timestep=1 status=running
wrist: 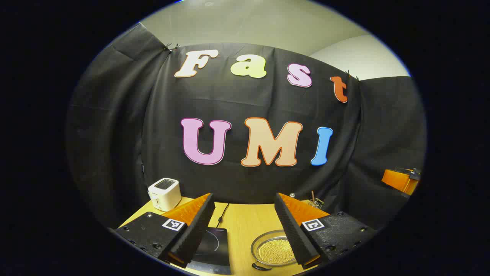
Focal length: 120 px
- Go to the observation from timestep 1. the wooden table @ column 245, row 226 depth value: 19.8 in.
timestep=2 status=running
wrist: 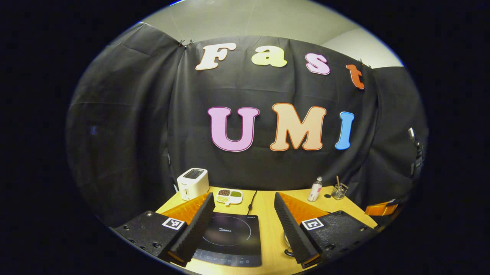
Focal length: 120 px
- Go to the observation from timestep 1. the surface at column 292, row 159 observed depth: 27.3 in.
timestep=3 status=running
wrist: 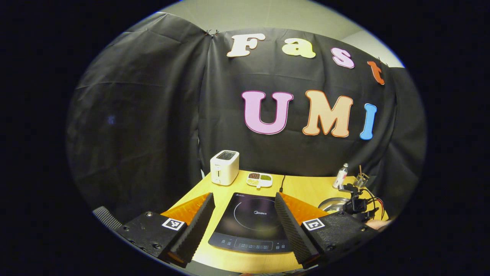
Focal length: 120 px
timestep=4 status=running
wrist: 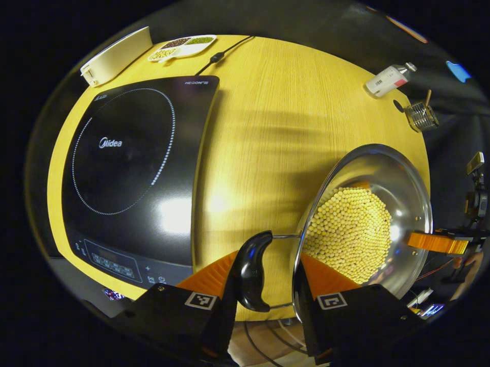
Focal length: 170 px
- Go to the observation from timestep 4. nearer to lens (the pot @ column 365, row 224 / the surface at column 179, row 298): The surface at column 179, row 298.
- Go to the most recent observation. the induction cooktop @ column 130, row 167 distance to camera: 6.2 in.
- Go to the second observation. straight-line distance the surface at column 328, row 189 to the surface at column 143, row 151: 52.2 in.
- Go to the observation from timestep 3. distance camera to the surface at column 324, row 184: 25.3 in.
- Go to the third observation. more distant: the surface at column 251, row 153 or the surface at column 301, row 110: The surface at column 251, row 153.
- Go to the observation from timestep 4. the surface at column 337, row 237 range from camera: 6.3 in.
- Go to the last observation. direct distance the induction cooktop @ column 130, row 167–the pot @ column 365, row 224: 11.9 in.
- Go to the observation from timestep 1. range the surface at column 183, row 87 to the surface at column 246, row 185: 32.3 in.
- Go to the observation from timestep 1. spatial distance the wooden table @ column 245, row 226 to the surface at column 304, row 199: 18.7 in.
